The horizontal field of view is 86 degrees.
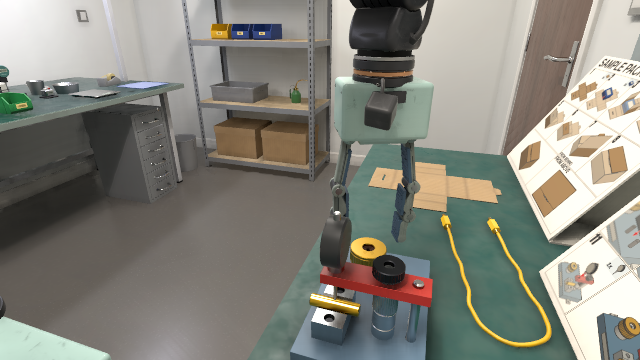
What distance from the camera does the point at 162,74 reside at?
3.296m

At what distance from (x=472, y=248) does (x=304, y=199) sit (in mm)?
1918

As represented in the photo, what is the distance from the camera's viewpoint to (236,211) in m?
2.276

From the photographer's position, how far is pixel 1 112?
5.110 ft

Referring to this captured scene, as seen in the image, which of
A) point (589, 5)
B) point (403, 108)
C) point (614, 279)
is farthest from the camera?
point (589, 5)

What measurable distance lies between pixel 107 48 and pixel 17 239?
1.734 metres

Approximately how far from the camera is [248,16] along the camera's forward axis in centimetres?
281.6

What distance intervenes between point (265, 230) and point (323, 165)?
1.116 meters

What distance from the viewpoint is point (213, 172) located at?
288.0 cm

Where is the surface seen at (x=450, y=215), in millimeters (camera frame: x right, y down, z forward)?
(246, 67, 646)

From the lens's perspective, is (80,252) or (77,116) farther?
(77,116)

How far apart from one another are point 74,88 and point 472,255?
92.33 inches

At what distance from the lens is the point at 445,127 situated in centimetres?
267.7

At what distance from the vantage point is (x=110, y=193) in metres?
2.453

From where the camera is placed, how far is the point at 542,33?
1574 millimetres

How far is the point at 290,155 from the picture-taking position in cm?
276.6

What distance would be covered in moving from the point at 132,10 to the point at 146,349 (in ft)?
9.847

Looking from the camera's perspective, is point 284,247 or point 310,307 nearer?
point 310,307

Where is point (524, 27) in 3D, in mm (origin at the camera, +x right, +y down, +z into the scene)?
(1150, -857, 1924)

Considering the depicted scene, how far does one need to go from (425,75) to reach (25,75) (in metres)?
2.827

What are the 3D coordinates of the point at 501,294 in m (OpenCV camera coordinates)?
(0.242, 0.152, 0.456)

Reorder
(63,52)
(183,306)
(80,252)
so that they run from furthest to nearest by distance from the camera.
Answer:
(63,52), (80,252), (183,306)

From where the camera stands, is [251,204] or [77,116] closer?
[251,204]
